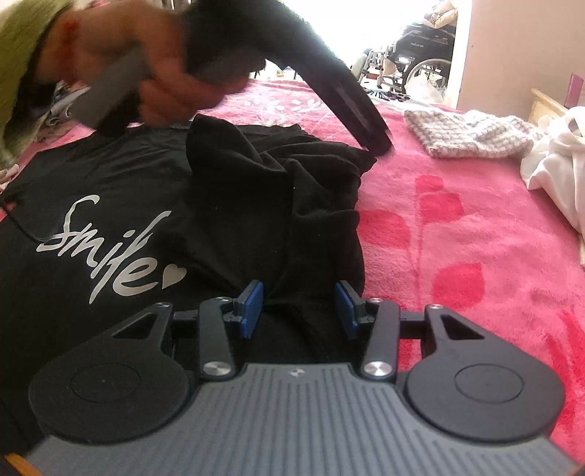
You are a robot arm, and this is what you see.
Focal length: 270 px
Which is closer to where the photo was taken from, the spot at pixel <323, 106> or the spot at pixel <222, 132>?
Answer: The spot at pixel <222, 132>.
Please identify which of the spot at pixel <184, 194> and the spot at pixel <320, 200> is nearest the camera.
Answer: The spot at pixel <320, 200>.
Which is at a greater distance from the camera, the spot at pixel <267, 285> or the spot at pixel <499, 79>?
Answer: The spot at pixel <499, 79>.
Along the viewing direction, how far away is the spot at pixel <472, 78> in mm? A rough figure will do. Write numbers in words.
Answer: One thousand four millimetres.
